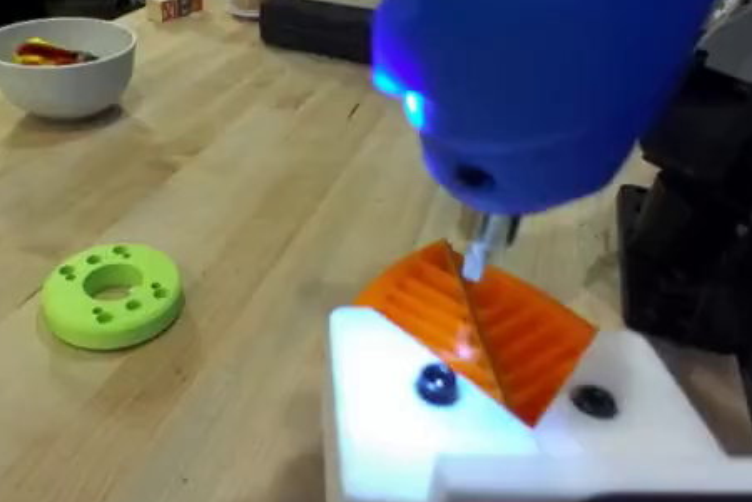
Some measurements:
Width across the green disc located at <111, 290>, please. ~8.7 cm
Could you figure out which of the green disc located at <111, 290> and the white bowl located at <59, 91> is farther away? The white bowl
